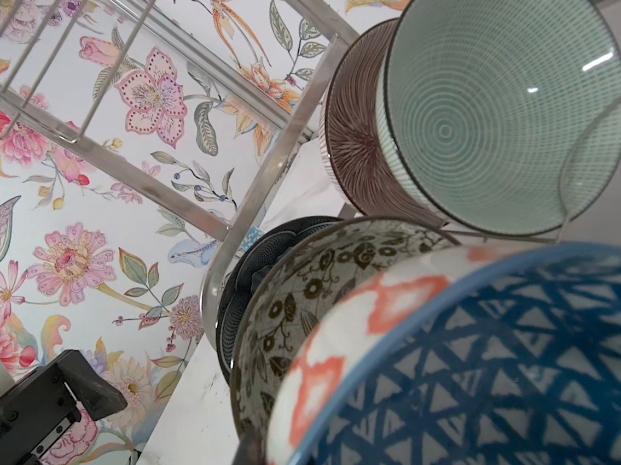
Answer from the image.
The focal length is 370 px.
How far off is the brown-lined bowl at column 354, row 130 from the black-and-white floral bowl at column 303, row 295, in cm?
9.2
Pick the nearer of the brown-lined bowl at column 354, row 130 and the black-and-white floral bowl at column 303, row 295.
black-and-white floral bowl
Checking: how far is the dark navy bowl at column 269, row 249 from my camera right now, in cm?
20.3
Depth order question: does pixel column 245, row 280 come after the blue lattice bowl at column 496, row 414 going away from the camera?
Yes
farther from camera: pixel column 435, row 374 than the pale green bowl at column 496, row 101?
No
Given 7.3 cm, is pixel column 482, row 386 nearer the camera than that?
No
